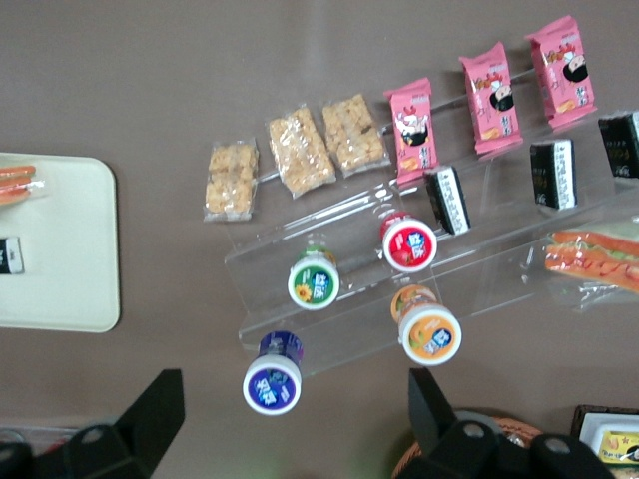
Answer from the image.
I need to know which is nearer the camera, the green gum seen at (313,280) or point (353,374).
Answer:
The green gum seen at (313,280)
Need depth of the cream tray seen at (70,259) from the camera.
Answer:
~58.5 cm
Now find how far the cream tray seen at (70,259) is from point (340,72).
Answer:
~49.3 cm
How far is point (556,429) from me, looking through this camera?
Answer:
~61.9 cm
